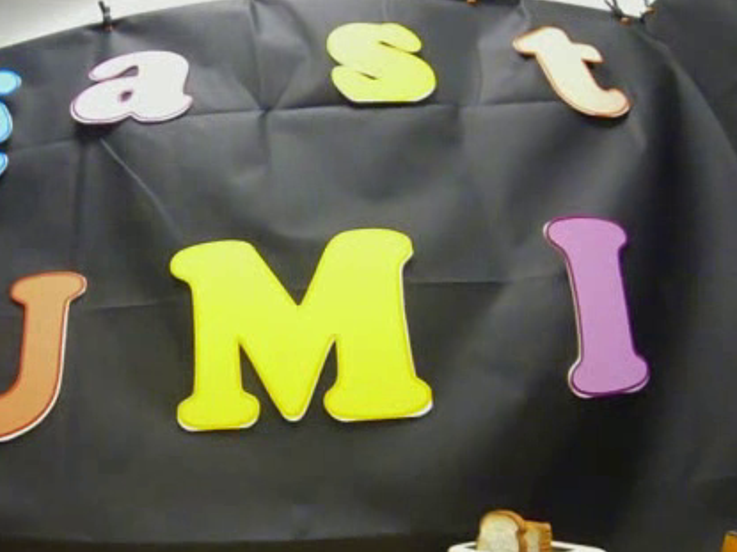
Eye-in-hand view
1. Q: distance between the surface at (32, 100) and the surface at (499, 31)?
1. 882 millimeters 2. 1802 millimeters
1.
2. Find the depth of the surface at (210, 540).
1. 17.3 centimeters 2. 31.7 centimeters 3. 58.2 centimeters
3.
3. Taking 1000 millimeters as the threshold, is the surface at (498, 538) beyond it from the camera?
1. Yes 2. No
2.
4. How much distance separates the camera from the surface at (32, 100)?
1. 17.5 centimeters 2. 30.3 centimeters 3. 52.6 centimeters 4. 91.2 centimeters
4.
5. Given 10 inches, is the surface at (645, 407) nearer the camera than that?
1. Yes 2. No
2.
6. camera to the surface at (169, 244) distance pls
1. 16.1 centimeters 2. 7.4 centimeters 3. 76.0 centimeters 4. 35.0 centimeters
3.
